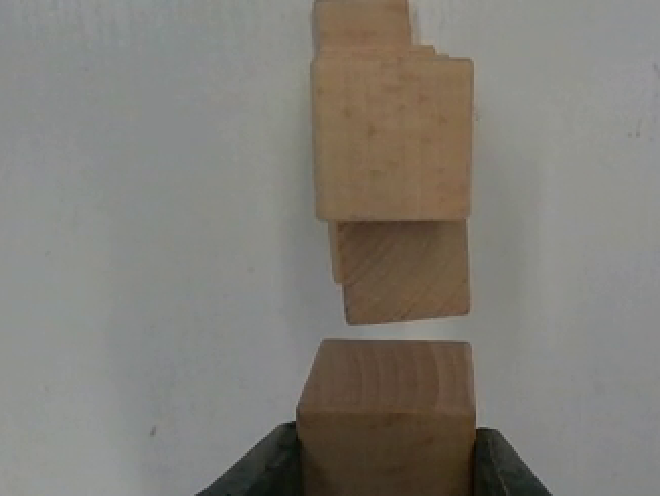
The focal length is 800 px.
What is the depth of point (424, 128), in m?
0.147
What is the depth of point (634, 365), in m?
0.316
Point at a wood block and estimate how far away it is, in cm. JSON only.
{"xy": [385, 409], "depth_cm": 13.3}
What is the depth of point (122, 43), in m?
0.259
